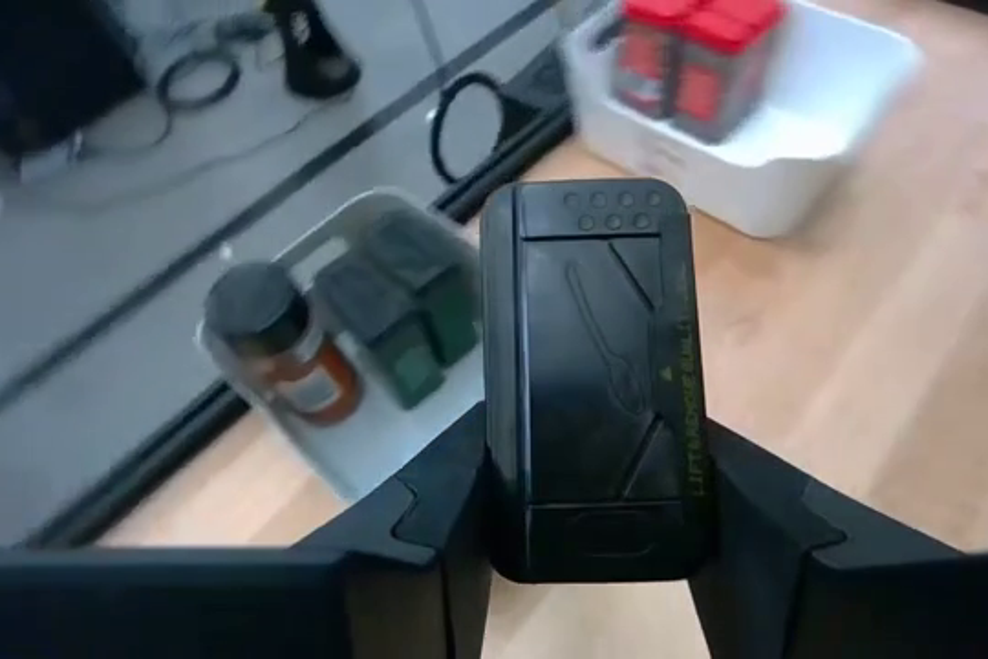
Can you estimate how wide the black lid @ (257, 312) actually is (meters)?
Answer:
0.048 meters
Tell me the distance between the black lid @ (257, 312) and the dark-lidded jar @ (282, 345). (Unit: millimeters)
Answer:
19 millimeters
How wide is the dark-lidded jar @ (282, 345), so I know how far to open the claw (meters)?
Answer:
0.044 meters
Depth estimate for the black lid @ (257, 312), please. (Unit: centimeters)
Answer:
26.9 centimeters
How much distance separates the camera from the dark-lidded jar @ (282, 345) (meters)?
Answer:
0.278 meters
